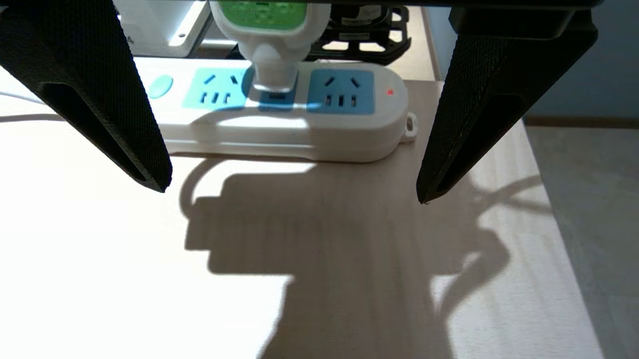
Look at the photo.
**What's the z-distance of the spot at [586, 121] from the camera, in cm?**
128.4 cm.

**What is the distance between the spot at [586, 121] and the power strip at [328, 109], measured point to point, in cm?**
156.6 cm.

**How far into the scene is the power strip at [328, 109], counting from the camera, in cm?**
16.3 cm.

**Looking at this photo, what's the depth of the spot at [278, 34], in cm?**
13.6 cm.

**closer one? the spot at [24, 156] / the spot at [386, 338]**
The spot at [386, 338].

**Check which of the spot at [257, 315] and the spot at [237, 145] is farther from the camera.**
The spot at [237, 145].

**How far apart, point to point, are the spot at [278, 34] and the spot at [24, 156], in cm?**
17.2 cm.

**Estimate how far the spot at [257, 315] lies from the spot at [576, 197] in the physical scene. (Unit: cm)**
129.9 cm.

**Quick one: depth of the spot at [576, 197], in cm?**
107.5 cm.

